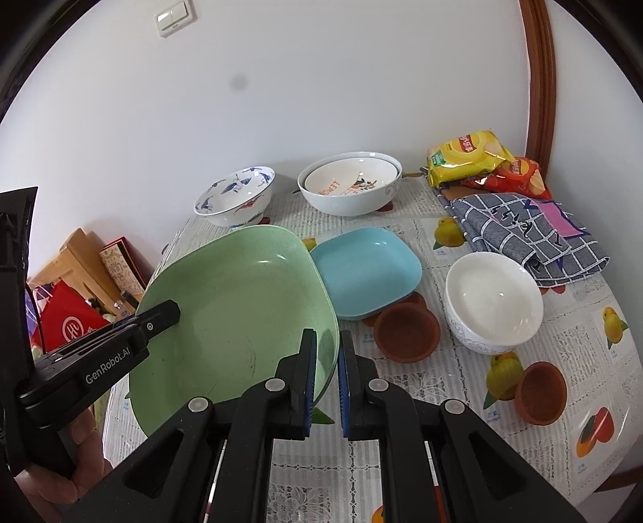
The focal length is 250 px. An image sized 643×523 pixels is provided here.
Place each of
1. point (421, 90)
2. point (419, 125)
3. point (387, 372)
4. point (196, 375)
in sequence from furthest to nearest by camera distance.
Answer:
1. point (419, 125)
2. point (421, 90)
3. point (387, 372)
4. point (196, 375)

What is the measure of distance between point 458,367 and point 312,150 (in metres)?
0.500

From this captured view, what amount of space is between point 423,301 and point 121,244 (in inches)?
34.53

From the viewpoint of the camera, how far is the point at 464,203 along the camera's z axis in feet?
1.106

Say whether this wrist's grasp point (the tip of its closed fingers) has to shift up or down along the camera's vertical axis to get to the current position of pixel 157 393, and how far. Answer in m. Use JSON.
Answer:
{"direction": "down", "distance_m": 0.044}

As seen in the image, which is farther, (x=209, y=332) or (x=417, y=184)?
(x=417, y=184)

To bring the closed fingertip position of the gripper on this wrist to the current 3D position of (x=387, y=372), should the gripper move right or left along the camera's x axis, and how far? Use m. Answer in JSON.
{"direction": "right", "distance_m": 0.065}

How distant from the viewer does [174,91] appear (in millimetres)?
367

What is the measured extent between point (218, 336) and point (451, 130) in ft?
1.986

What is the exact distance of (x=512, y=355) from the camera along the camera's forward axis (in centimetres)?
21.9

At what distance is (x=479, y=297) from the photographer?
25.7cm

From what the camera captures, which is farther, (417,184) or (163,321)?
(417,184)

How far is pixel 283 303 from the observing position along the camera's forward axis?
0.161 m

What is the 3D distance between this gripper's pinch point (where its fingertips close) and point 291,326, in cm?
3.0

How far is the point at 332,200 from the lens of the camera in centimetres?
38.2

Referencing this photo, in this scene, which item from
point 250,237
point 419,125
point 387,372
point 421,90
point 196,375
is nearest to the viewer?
point 196,375

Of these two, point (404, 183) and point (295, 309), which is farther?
point (404, 183)

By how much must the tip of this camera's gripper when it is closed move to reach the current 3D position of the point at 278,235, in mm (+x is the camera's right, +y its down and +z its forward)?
(-35, -64, 42)

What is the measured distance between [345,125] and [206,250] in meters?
0.438

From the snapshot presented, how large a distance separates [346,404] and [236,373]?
0.303ft

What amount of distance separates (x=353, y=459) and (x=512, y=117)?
29.94 inches

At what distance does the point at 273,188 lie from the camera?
56.3 cm

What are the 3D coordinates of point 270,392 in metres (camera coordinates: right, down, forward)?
(-0.018, 0.037, 0.072)

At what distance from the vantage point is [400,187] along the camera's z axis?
48.3cm

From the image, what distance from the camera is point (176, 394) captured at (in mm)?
132

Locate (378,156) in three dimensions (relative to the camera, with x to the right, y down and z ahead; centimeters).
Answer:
(10.7, -24.5, 46.7)

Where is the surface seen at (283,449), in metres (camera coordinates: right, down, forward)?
(-0.045, 0.181, 0.208)
